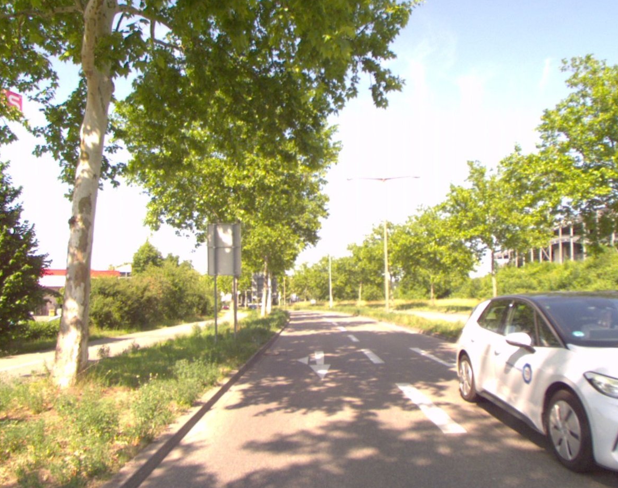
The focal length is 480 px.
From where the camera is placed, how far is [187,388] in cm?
743

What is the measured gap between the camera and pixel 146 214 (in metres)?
22.5

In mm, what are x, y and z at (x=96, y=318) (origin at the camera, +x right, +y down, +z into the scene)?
(-10348, 3737, 23244)

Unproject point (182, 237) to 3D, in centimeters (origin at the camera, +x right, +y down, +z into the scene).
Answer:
(-641, -22, 2470)

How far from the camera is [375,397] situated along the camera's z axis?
25.3 feet

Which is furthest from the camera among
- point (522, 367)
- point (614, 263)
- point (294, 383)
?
point (614, 263)

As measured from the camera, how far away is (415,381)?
9.04m

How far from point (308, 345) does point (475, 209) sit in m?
22.8

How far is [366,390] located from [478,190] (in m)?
33.5

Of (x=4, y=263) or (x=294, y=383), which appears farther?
(x=4, y=263)

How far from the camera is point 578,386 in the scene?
4.13 meters

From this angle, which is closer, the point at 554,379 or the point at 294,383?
the point at 554,379

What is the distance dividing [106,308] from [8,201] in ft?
29.2

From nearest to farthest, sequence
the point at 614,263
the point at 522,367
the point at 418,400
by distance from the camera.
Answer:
the point at 522,367 < the point at 418,400 < the point at 614,263

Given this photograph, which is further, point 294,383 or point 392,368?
point 392,368

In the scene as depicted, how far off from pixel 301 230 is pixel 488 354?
31350 millimetres

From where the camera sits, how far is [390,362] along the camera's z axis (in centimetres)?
1174

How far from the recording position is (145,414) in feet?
17.7

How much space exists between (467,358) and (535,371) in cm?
184

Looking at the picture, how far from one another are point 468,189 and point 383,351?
27.5 meters

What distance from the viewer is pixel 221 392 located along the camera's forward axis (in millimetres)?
7749

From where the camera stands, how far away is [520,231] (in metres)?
36.6

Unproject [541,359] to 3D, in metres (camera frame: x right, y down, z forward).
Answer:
(2.37, 1.18, 4.70)
